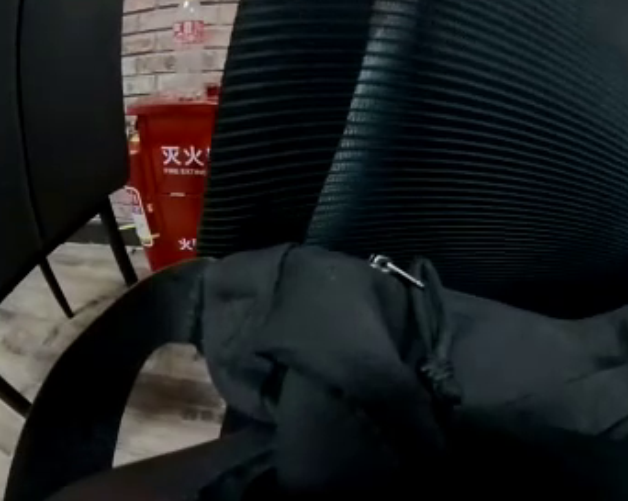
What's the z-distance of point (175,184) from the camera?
64.3 centimeters.
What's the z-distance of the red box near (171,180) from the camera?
63.9 centimeters.
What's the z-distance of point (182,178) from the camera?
63.2 centimeters.
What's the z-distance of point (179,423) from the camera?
50.7 centimeters.
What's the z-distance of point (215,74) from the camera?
66.6 centimeters.
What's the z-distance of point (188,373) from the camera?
60.3 centimeters.
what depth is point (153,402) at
54.1 centimeters.
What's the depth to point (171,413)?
52.2 centimeters.
